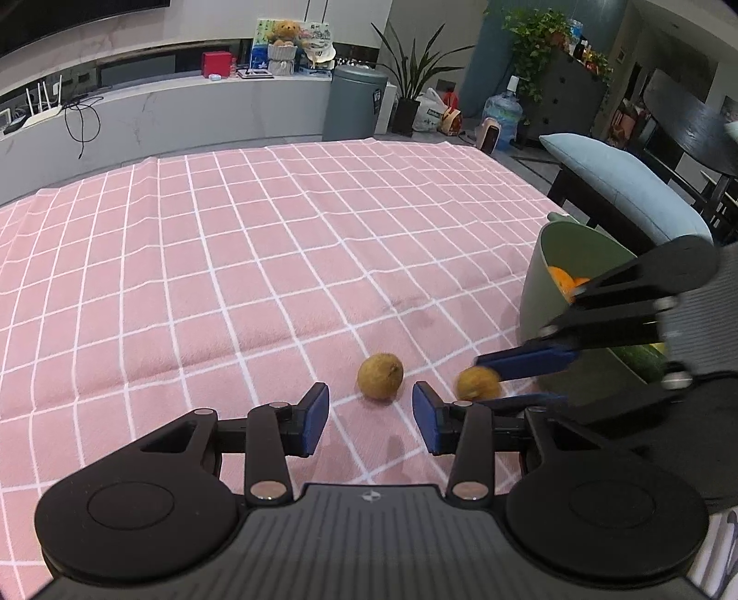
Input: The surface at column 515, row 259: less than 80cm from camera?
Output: yep
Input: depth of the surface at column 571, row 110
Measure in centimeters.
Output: 229.2cm or so.
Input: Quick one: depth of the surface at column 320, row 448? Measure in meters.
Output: That's 0.178m.
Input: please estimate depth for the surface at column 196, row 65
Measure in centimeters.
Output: Depth: 121.7cm.
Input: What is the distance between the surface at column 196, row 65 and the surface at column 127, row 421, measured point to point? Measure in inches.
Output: It's about 70.8in.
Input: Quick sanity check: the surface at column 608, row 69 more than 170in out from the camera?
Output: nope
